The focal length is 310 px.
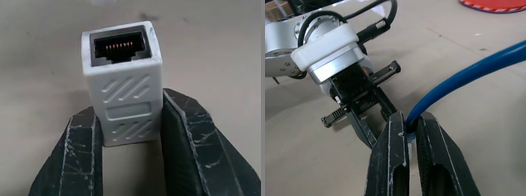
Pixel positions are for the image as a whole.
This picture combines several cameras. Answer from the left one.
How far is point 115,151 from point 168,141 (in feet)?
0.061

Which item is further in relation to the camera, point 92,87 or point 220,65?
point 220,65

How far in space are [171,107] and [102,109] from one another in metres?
0.019

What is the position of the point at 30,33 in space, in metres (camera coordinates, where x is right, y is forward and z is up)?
(-0.043, 0.131, 0.028)

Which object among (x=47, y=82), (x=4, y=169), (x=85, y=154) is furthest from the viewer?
(x=47, y=82)

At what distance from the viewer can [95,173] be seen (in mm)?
67

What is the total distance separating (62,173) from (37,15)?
0.096 meters

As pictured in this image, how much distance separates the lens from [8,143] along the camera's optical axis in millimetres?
98

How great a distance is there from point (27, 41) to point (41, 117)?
0.137 feet

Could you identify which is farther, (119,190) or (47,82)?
(47,82)

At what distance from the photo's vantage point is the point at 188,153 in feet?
0.225

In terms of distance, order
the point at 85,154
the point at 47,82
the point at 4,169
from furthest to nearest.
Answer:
the point at 47,82 → the point at 4,169 → the point at 85,154

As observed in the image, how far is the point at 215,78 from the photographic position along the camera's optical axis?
0.350ft

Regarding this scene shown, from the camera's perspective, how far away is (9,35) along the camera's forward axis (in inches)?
5.18

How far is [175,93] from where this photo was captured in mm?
95

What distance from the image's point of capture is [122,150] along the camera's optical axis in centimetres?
9.6

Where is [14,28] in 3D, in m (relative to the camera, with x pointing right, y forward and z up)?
(-0.052, 0.134, 0.031)

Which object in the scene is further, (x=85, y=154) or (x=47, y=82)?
(x=47, y=82)

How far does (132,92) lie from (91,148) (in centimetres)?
2.1

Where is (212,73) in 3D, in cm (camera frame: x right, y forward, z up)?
(2.8, 10.8, 0.8)

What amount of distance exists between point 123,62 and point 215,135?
29mm

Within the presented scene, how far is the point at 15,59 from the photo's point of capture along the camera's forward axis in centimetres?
12.2

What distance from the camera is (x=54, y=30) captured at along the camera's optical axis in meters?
0.130
